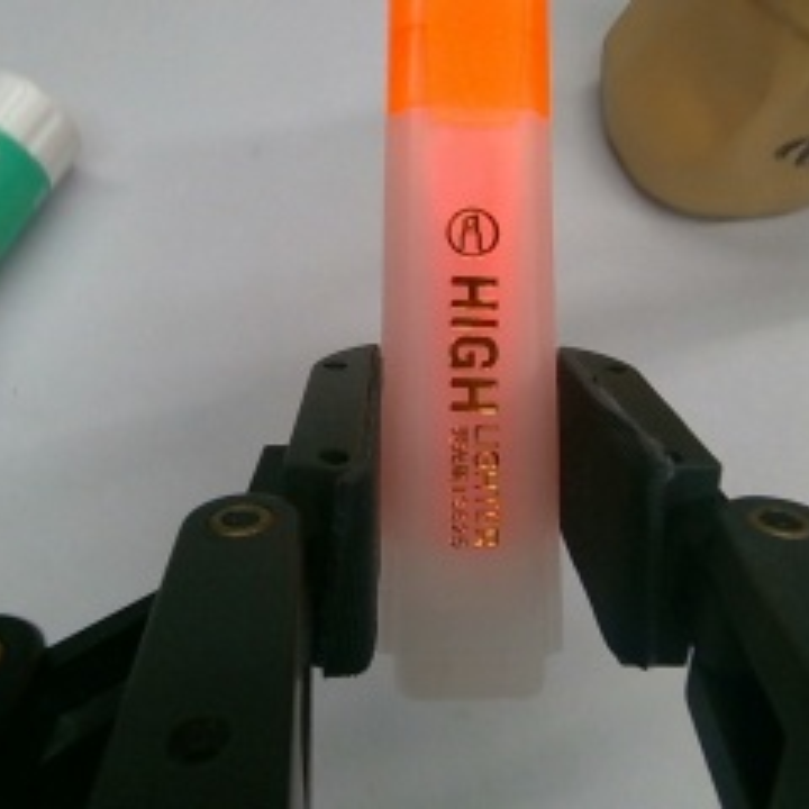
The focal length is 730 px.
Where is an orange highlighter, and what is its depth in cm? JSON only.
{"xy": [470, 345], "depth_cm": 9.1}
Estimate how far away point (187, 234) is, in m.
0.181
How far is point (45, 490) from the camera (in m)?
0.154
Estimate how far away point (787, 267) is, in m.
0.207
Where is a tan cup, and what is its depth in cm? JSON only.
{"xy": [766, 92], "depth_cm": 16.5}
